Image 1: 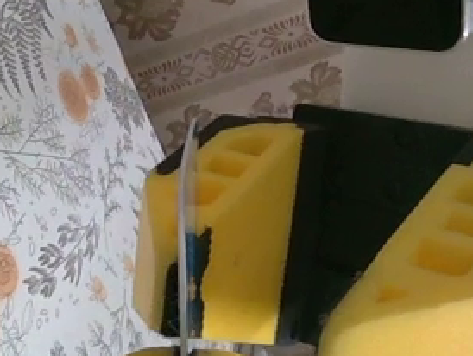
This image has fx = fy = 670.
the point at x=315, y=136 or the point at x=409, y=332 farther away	point at x=315, y=136
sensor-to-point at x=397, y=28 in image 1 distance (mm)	175
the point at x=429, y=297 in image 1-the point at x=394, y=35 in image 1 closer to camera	point at x=429, y=297 in image 1
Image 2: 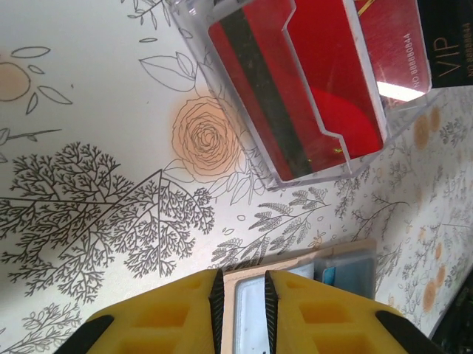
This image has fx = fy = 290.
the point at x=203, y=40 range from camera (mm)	134
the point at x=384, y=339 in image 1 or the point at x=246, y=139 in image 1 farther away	point at x=246, y=139 in image 1
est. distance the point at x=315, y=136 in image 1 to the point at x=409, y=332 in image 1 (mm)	76
